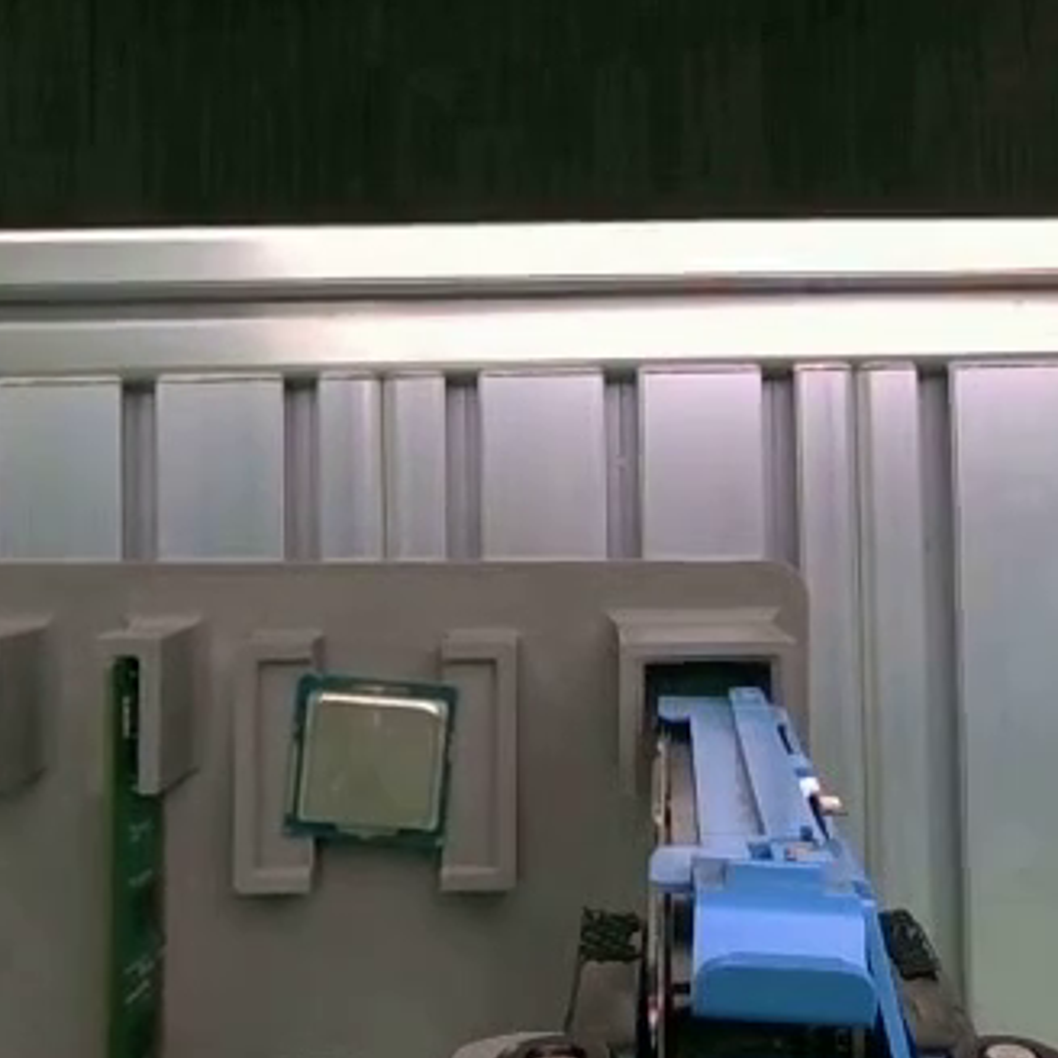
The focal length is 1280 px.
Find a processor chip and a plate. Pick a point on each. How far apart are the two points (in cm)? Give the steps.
Processor chip: pixel (375, 759), depth ≈ 29.3 cm
Plate: pixel (43, 985), depth ≈ 29.8 cm
Difference in the image plane ≈ 9.7 cm
Depth difference = 29.8 - 29.3 = 0.5 cm
Total distance = sqrt(difference in the image plane^2 + depth difference^2) = sqrt(9.7^2 + 0.5^2) = 9.7 cm
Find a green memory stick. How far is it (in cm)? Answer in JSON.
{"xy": [137, 924], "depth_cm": 28.7}
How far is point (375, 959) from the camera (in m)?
0.301
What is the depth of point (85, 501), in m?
0.310
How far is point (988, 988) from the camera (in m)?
0.319
